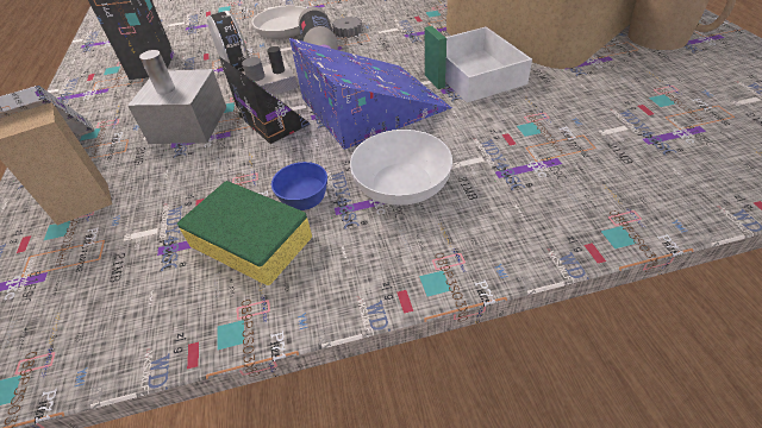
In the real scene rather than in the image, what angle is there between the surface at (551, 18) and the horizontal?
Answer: ~90°
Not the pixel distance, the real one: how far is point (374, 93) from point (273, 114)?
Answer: ~12.7 centimetres
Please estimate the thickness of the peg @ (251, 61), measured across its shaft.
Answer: ~2.6 centimetres
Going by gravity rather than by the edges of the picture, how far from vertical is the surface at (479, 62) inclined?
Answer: ~90°
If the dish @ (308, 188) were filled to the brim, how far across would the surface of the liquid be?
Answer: ~5.7 centimetres
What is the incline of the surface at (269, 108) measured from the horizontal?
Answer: ~90°
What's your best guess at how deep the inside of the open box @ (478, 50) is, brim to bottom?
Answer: ~3.4 centimetres
